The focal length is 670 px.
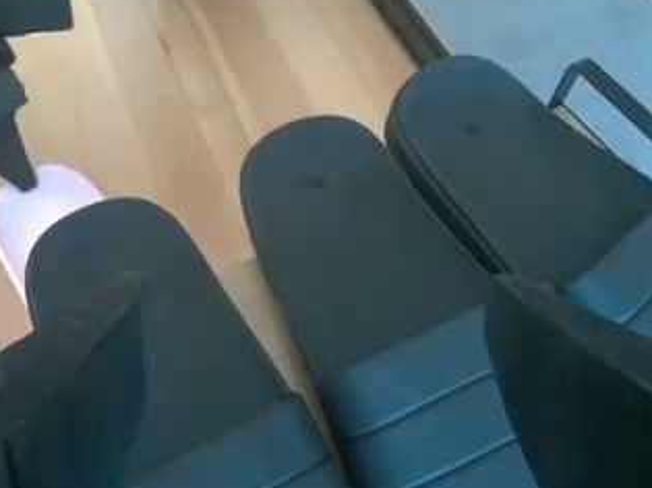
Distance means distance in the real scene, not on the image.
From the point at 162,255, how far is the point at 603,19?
79.96 inches

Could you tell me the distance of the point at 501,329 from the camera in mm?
103

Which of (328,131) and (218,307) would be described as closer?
(218,307)

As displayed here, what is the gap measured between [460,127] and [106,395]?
265mm

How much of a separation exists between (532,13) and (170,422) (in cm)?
200.7

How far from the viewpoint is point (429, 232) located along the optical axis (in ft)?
0.955

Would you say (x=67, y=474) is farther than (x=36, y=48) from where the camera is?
No

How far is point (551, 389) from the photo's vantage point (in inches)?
3.52

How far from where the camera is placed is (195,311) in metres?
0.264

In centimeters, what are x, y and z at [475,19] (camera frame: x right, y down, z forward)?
(42.9, -65.7, 195.9)

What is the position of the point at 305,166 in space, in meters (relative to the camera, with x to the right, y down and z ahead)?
(-0.010, -0.036, 0.308)

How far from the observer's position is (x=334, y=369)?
9.82 inches

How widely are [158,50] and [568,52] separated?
1.616 meters

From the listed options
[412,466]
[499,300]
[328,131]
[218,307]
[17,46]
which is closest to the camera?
[499,300]

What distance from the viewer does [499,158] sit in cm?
31.6

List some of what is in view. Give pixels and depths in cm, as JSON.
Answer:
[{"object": "black slides", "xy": [319, 278], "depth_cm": 28.0}]

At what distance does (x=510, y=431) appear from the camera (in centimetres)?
22.8

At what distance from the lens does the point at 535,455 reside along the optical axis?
0.313ft
